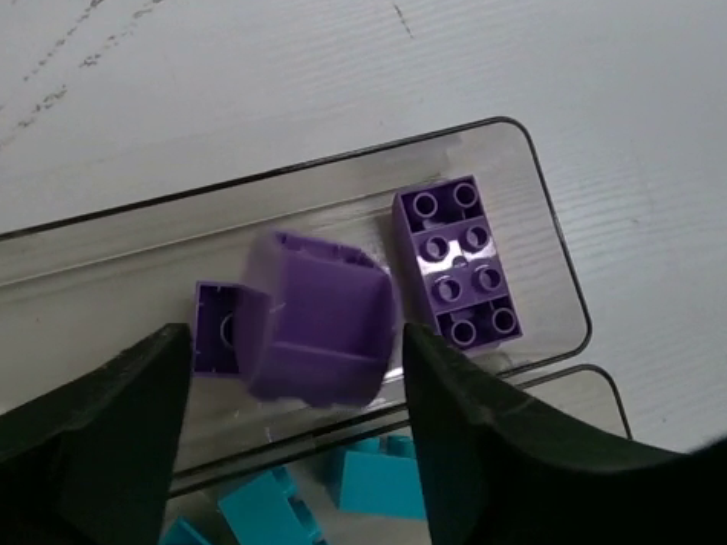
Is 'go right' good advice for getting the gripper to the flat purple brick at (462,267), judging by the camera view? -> yes
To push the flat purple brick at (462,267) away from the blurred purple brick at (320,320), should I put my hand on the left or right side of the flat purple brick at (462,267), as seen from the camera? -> left
